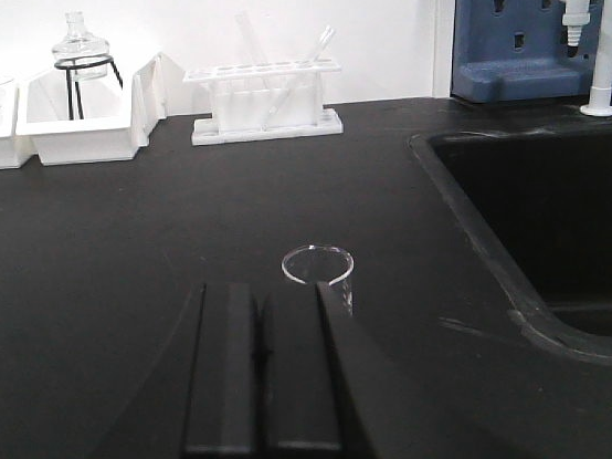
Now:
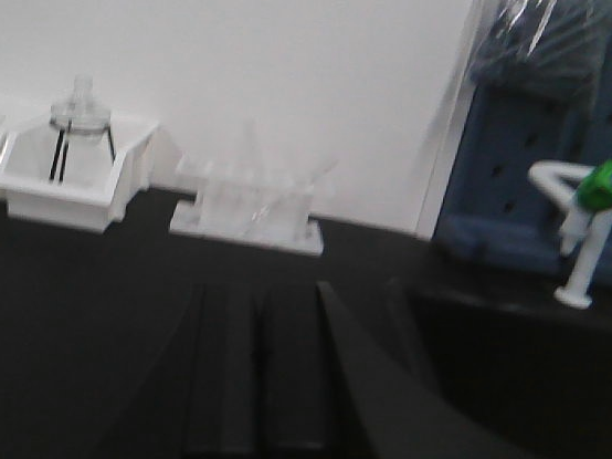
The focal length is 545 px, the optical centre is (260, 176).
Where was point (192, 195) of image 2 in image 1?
[208, 114]
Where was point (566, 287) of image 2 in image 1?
[589, 102]
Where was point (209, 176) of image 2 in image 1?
[216, 78]
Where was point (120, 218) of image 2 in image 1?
[146, 145]
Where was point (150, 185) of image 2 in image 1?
[167, 115]
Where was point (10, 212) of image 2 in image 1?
[43, 161]
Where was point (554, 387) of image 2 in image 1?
[597, 197]
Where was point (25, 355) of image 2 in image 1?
[85, 254]
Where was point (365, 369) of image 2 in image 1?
on the gripper
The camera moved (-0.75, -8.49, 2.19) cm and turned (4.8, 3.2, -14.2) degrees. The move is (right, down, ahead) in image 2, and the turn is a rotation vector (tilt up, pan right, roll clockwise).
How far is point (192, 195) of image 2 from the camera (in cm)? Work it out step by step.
Match in image 1: (208, 114)
Lens distortion: small
With the camera's turn undone = (208, 114) rotated by (-4.8, -3.2, 14.2) degrees = (189, 145)
Shift in y = 145 - 195 = -50 px
Pixels from centre = 145 - 176 = -31 px
Depth = (focal length * move down - pixels from centre * move ahead) / shift = (545 * (-8.49) - (-31) * 2.19) / (-50) = (-4627.05 - (-67.89)) / (-50) = -4559.16 / (-50) = 91.2 cm
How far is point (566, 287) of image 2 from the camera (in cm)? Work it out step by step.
Match in image 1: (589, 102)
Lens distortion: small
With the camera's turn undone = (589, 102) rotated by (-4.8, -3.2, 14.2) degrees = (551, 226)
Shift in y = 226 - 287 = -61 px
Pixels from centre = 226 - 176 = 50 px
Depth = (focal length * move down - pixels from centre * move ahead) / shift = (545 * (-8.49) - 50 * 2.19) / (-61) = (-4627.05 - 109.5) / (-61) = -4736.55 / (-61) = 77.6 cm
